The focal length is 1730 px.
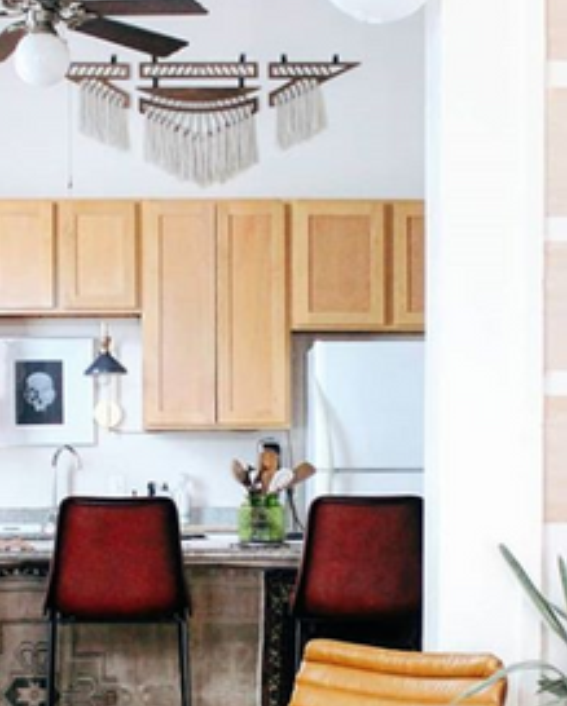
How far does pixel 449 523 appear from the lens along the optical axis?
12.5 feet

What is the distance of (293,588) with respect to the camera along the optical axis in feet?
16.7

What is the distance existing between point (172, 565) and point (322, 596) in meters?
0.44

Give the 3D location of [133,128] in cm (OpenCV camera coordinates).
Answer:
(-71, -106, 813)

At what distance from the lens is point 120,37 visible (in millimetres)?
6183

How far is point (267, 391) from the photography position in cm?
788

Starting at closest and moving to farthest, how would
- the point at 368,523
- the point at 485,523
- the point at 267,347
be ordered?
the point at 485,523 < the point at 368,523 < the point at 267,347

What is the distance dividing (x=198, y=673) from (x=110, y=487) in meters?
3.11

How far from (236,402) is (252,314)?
1.34 feet

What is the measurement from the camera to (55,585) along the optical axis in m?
4.84

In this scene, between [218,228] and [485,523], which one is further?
[218,228]

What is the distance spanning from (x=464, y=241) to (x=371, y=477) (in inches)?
157

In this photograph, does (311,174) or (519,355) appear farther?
(311,174)

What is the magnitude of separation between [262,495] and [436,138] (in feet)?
7.67

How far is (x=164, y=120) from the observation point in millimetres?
8091

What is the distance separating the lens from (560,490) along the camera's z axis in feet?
12.4

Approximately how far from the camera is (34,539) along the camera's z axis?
6226 mm

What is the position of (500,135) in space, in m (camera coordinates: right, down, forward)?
(0.48, -0.48, 3.81)

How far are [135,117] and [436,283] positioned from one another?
4494 millimetres

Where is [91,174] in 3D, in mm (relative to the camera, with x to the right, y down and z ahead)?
(-905, -844, 8156)

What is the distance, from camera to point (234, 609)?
16.8 feet

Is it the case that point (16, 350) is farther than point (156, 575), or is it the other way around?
point (16, 350)

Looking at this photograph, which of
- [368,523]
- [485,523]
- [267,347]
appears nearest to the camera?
[485,523]
